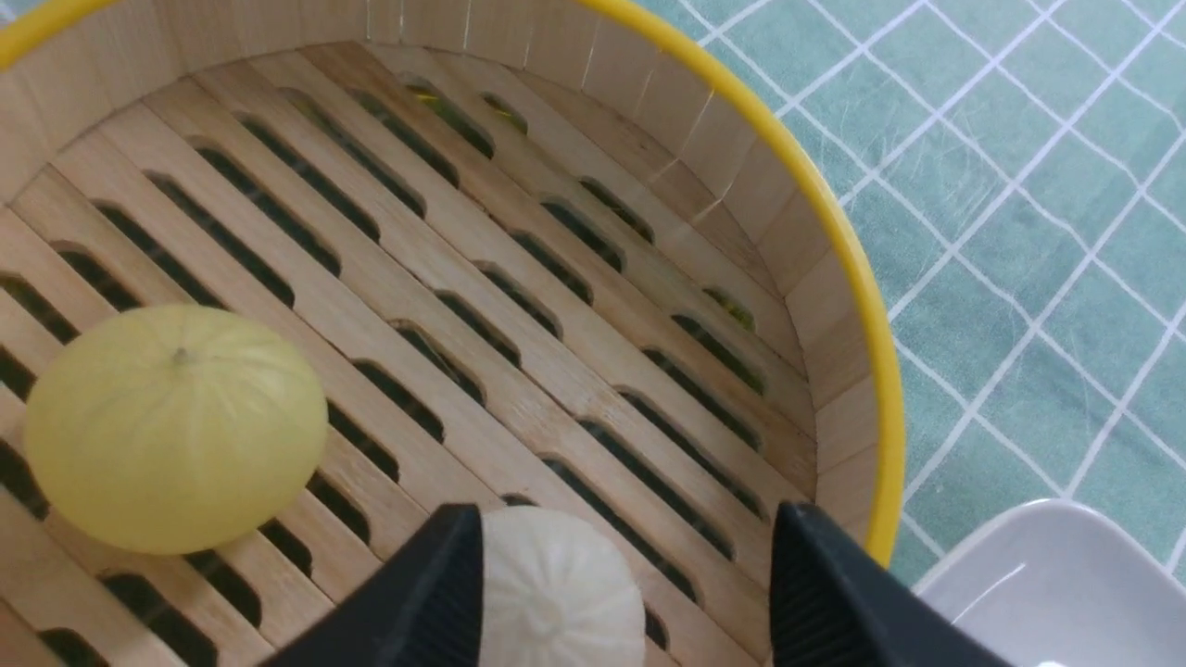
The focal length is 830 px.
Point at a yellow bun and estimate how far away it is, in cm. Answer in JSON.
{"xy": [177, 427], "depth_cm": 16.5}
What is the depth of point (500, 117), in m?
0.254
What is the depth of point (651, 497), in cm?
22.1
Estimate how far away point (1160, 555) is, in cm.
28.3
